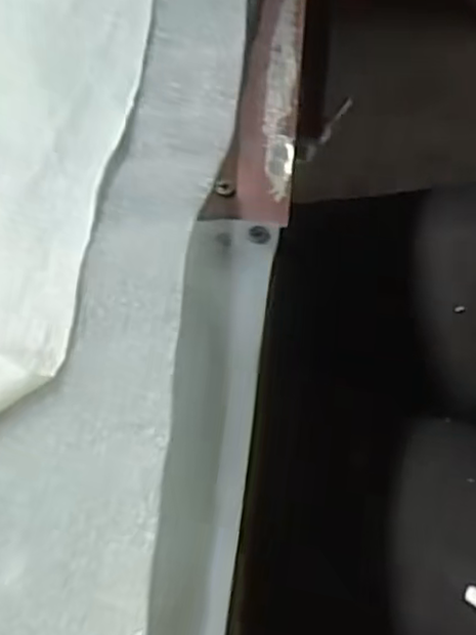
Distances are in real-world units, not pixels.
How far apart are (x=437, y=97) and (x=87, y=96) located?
97.0 centimetres

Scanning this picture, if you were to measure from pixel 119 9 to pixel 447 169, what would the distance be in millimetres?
1040

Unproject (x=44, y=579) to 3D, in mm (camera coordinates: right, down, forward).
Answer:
(-51, 69, 203)

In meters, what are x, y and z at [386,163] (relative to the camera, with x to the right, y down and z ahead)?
(0.253, -0.264, 1.219)

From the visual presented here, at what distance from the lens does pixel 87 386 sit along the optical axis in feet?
0.718

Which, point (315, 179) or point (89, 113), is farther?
point (315, 179)

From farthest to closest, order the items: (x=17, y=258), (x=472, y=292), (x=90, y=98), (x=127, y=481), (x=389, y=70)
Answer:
(x=389, y=70)
(x=472, y=292)
(x=90, y=98)
(x=17, y=258)
(x=127, y=481)

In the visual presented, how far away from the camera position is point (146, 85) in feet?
0.927

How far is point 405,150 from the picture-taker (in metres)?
1.205

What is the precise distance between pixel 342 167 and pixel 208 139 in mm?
1008

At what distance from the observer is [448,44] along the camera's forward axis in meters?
1.083

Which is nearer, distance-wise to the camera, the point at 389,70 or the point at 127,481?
the point at 127,481

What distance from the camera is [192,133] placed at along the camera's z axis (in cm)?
26.7

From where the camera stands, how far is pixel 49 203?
10.27 inches

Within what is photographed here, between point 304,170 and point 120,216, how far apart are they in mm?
1029

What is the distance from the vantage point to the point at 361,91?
1.115m

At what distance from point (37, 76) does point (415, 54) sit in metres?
0.921

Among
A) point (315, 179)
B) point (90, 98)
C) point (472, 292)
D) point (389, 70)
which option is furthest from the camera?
point (315, 179)

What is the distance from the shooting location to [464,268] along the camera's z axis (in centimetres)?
36.2

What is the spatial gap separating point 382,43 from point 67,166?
928mm

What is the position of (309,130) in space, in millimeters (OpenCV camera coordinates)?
(115, -302, 1151)

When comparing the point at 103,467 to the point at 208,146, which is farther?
the point at 208,146

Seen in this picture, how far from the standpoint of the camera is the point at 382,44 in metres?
1.073
